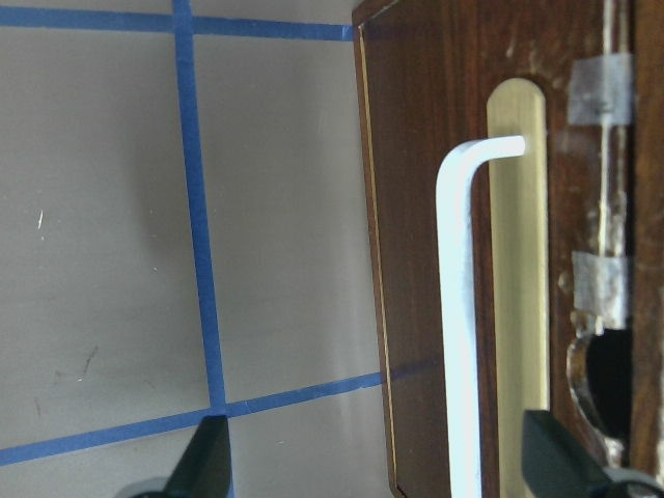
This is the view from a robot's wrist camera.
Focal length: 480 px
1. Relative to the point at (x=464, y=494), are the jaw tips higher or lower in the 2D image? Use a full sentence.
The jaw tips are higher in the 2D image.
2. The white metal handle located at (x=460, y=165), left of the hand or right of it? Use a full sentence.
To grasp the white metal handle located at (x=460, y=165), the jaws have to slide right.
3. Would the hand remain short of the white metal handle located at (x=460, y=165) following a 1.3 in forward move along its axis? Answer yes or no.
no
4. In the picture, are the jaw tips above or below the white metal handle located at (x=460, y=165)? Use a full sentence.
The jaw tips appear below the white metal handle located at (x=460, y=165) in the picture.
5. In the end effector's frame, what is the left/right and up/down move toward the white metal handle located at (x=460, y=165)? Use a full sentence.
The alignment correction needed for the white metal handle located at (x=460, y=165) in the gripper's own frame is 1.3 in right and 3.4 in up.
